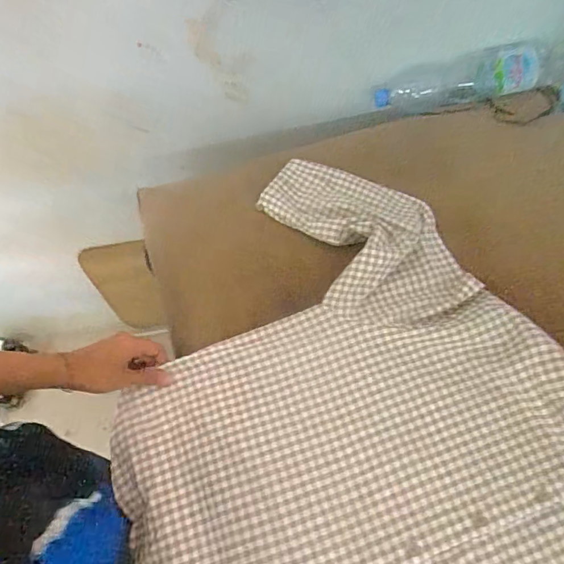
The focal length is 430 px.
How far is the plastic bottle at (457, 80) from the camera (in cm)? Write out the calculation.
Edges: (373, 98), (542, 62)
Physical span ≈ 34.9 cm
Apparent span = √((542 − 373)² + (98 − 62)²) = 173 px
Distance from the camera = focal length × physical span ÷ apparent span = 430 × 34.9 ÷ 173 = 86.7 cm
